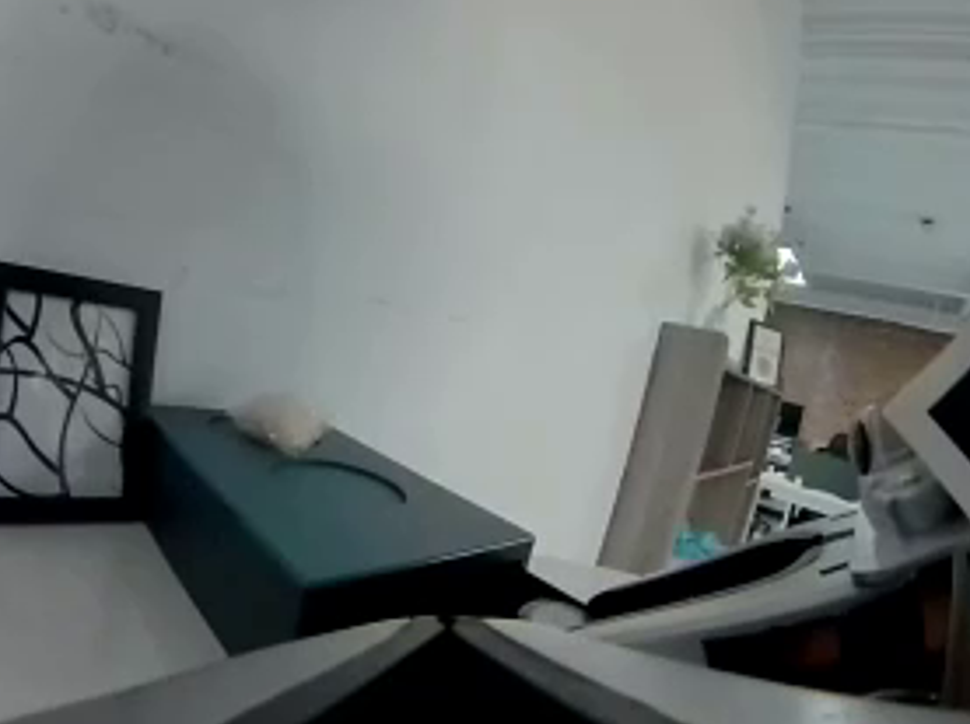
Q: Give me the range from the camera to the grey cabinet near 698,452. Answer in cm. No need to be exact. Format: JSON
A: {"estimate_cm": 88}
